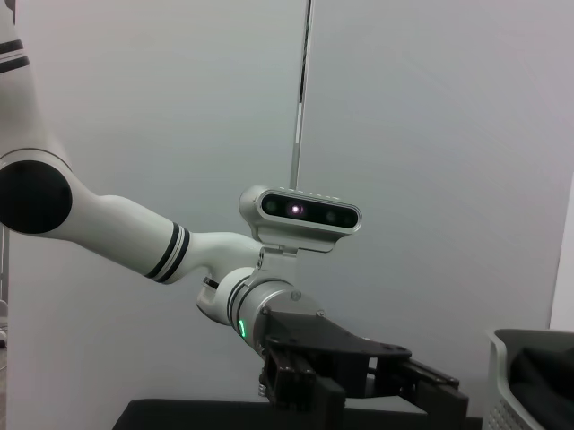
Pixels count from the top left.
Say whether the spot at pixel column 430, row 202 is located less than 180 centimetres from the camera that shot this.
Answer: Yes.
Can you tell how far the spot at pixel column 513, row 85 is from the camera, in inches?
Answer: 29.1 inches.
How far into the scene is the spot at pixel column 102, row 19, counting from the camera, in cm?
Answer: 69.9 centimetres.
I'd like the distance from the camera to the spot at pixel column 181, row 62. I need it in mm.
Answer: 710 millimetres.
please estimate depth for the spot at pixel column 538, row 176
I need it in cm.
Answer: 74.8 centimetres.
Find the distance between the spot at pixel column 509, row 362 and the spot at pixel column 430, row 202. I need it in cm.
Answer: 30.0 centimetres.
